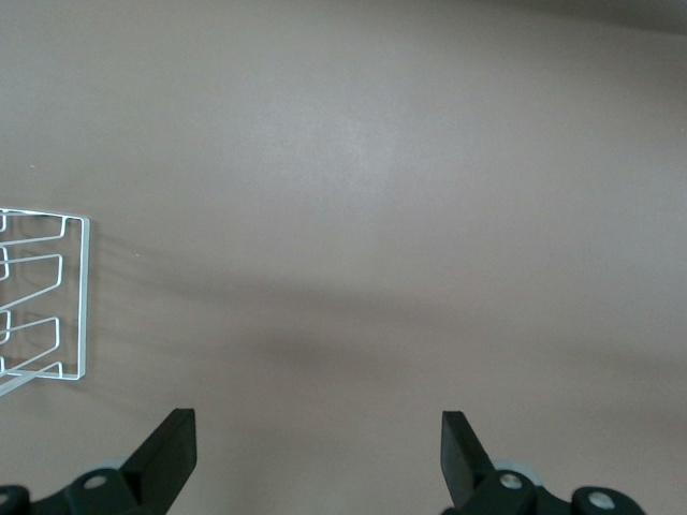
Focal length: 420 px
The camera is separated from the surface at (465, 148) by 55 cm.
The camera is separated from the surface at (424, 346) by 59 cm.
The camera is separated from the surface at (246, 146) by 54 cm.
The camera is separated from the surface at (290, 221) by 56 cm.
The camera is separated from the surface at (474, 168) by 55 cm.
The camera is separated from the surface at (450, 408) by 60 cm.
